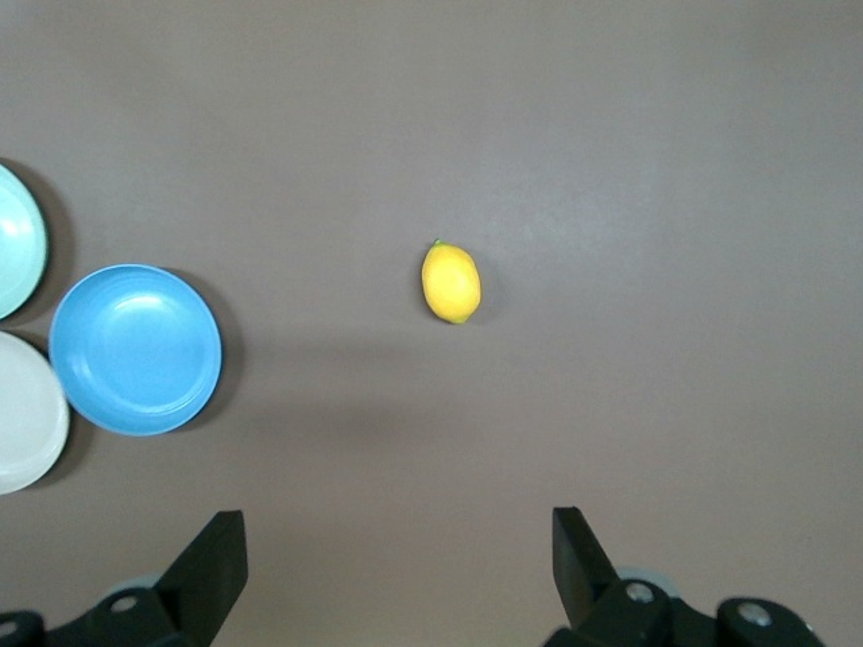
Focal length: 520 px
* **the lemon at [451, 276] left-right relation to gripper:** right
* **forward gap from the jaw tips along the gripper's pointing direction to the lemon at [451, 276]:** 38.3 cm
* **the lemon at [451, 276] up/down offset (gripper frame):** up by 6.6 cm
